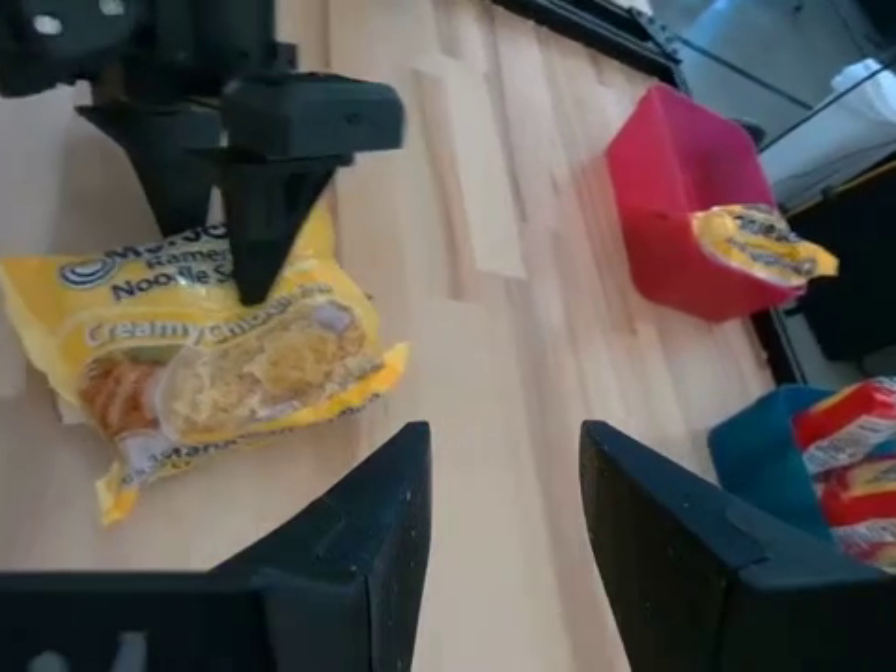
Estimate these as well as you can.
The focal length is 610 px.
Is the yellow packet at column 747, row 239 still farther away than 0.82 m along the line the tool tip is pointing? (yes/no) no
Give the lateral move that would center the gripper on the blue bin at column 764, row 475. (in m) right 0.191
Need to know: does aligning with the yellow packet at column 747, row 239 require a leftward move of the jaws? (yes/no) no
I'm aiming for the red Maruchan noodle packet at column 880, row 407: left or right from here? right
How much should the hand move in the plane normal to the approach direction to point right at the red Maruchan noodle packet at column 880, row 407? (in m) right 0.233, down 0.101
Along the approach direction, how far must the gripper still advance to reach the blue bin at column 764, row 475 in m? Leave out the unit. 0.241
